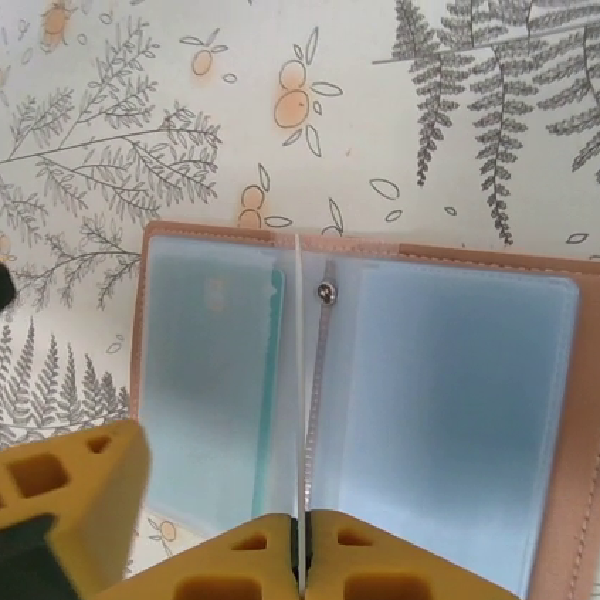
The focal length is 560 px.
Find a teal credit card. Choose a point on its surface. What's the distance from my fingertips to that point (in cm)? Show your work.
Where the fingertips would meet: pixel (302, 543), depth ≈ 9.4 cm
Teal credit card: pixel (214, 312), depth ≈ 17.5 cm
Forward = object depth - fingertip depth = 17.5 - 9.4 = 8.1 cm
Right of the fingertips ≈ -2.7 cm
Down from the fingertips ≈ -4.2 cm
Straight-line distance = √(forward² + right² + down²) = √(8.1² + (-2.7)² + (-4.2)²) = 9.5 cm
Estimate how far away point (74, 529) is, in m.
0.099
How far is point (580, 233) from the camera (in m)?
0.127
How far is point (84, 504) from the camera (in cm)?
10.4
